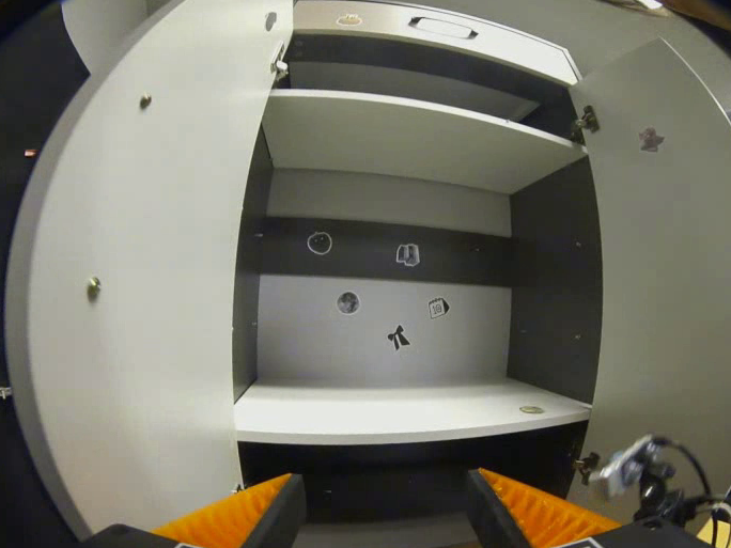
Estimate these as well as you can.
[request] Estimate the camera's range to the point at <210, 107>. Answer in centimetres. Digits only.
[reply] 20.6
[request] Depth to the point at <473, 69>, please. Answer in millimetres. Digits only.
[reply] 484
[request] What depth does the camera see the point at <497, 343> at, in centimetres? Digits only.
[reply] 63.2
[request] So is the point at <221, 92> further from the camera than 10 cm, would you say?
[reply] Yes.
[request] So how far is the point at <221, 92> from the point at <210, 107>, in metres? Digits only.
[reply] 0.027
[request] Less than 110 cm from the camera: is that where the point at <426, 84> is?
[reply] Yes.
